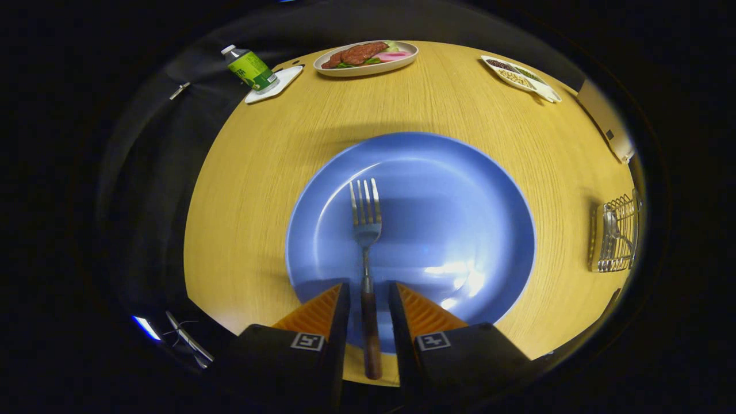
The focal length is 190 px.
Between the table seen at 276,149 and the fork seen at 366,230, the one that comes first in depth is the fork.
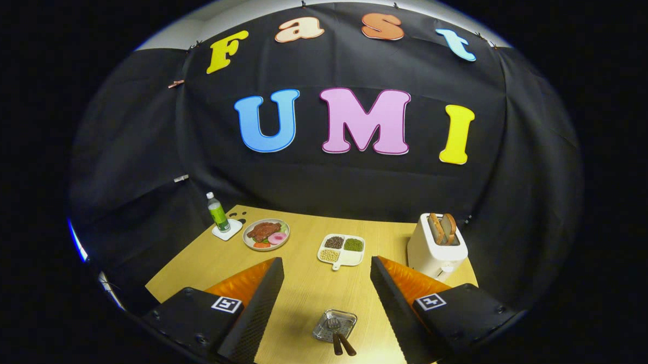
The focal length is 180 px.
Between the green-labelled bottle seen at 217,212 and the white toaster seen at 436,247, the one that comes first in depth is the white toaster.
